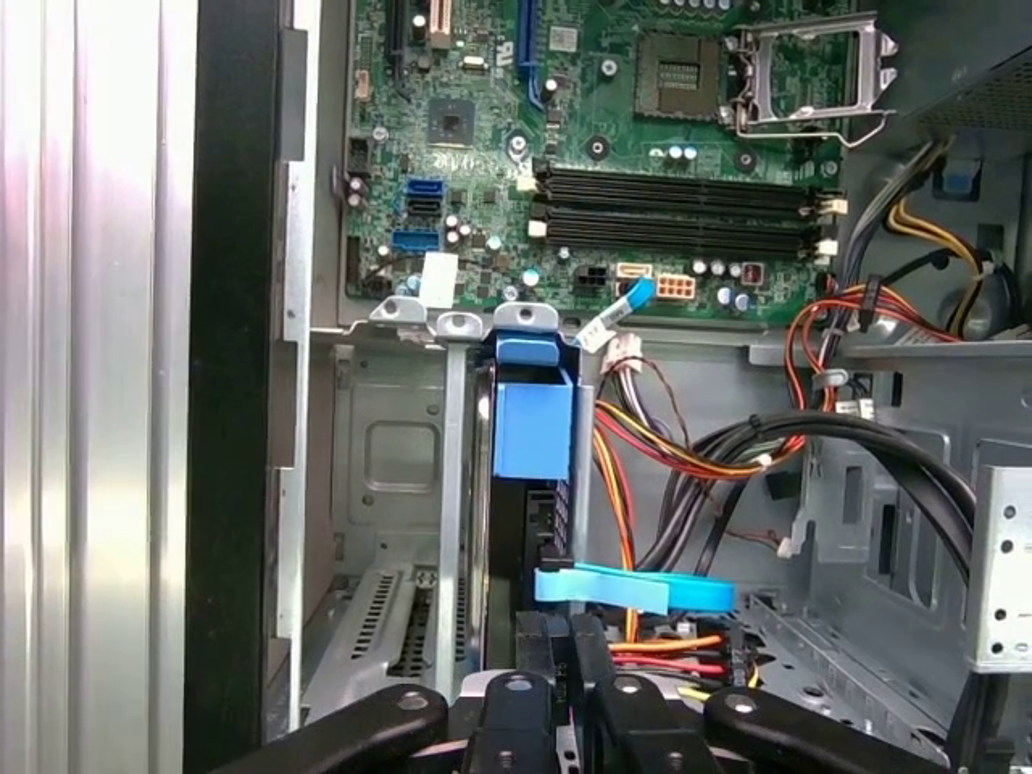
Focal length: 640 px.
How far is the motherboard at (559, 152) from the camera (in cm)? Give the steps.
Actual size ≈ 24.1 cm
Opposite edges: (347, 144), (839, 164)
Size in the image = √((839 - 347)² + (164 - 144)²) = 492 px
Distance from the camera = focal length · actual size / size in the image = 640 · 24.1 / 492 = 31.3 cm
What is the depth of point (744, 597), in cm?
34.3
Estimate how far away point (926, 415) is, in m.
0.25
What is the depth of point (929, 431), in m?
0.25
